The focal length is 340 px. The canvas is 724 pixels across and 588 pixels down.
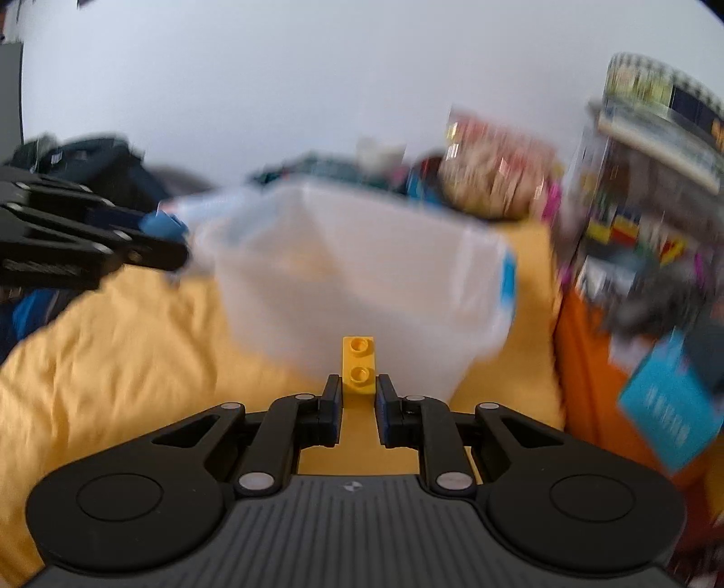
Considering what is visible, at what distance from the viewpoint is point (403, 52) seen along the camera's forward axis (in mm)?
577

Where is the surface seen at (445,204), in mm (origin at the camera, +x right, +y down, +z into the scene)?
(148, -173, 549)

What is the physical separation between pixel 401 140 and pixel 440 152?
0.11m

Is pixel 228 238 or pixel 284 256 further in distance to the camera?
pixel 284 256

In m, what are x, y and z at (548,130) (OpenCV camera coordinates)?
(0.399, -0.371, 0.562)

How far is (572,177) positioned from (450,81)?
0.34 metres

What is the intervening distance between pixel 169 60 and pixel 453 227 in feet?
3.38

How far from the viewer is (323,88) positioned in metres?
0.68

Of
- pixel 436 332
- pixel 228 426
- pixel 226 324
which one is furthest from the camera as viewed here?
pixel 226 324

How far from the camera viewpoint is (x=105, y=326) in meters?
0.33

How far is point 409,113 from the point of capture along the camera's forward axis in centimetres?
65.7

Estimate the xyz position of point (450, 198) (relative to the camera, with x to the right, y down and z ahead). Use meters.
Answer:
(0.157, -0.185, 0.549)

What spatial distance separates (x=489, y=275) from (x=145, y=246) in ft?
1.01

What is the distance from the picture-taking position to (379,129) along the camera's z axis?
2.294 ft

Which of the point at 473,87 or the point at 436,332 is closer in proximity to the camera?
the point at 436,332

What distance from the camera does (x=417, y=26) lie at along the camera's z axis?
1.744 feet

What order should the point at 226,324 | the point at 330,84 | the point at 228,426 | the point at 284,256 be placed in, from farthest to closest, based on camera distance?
the point at 330,84 > the point at 284,256 > the point at 226,324 > the point at 228,426

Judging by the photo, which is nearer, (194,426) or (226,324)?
(194,426)

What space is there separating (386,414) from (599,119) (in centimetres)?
47.3

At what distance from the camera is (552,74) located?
0.49 metres

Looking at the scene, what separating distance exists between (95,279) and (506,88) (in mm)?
749

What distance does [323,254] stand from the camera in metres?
0.43

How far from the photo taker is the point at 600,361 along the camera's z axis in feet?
0.98
